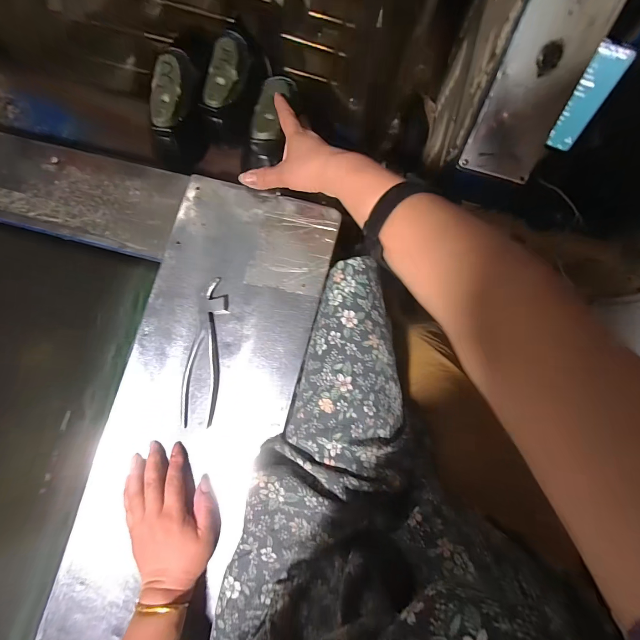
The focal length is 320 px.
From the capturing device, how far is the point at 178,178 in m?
0.461

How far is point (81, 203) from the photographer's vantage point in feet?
1.545

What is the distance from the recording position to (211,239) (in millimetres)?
450

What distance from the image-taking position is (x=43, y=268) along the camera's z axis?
672 millimetres

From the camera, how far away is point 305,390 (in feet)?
1.307

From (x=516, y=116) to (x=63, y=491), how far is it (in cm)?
89.6

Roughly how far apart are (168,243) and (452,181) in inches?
22.28

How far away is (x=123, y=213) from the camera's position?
1.517 ft

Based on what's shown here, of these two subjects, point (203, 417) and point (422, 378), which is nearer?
point (203, 417)

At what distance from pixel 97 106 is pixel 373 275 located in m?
0.562

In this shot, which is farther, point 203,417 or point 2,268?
point 2,268

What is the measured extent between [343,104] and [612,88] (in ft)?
1.472

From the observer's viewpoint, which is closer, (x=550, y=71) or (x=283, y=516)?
(x=283, y=516)

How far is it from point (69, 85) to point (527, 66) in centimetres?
73.5

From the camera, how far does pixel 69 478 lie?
44.1cm

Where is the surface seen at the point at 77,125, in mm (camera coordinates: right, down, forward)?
(-436, -350, 575)

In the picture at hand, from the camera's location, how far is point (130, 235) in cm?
45.8

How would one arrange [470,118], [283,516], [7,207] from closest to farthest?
1. [283,516]
2. [7,207]
3. [470,118]

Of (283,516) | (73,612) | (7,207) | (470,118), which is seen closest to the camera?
(283,516)

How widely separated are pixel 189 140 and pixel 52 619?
66.1cm

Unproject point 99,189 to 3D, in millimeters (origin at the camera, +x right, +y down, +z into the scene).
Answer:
(-325, -192, 472)

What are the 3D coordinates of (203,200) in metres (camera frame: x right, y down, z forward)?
(-0.164, -0.169, 0.453)

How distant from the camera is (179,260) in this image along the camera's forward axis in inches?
17.52
